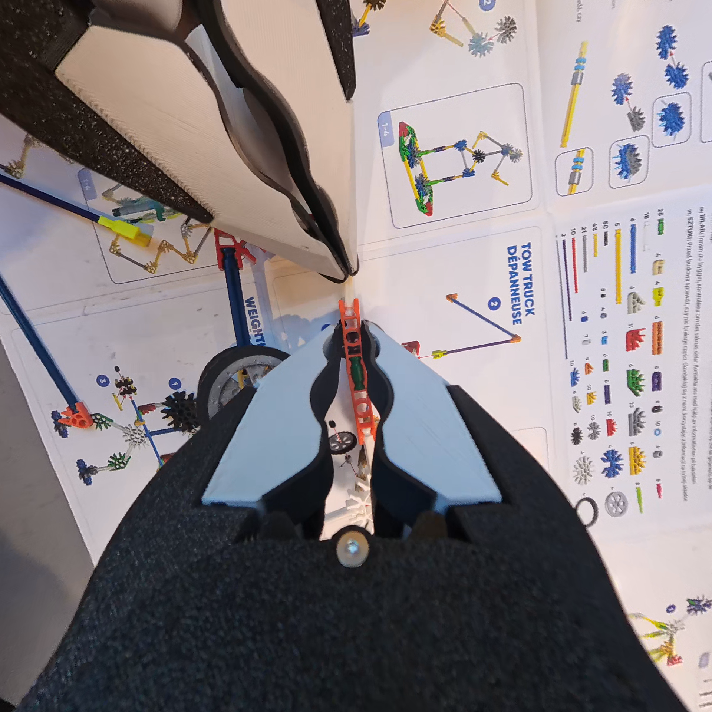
Q: Let me know the depth of pixel <682, 97>.
A: Roughly 137 millimeters from the viewpoint.
Q: In this image, which is closer: the short green rod at pixel <356, 372> or the white snowflake connector at pixel <358, 501>?
A: The closer one is the short green rod.
Q: Who's farther from the camera here, pixel <203, 511> or the thin white rod at pixel <349, 290>?
A: The thin white rod at pixel <349, 290> is the more distant one.
Q: Find out if the yellow connector at pixel <123, 227> is farther than 90 millimeters from the camera
A: yep
Q: Pixel <651, 625> further away than pixel <174, 359>?
A: yep
Q: Which is closest to the camera between pixel <483, 338> and pixel <327, 399>?
A: I'd say pixel <327, 399>.
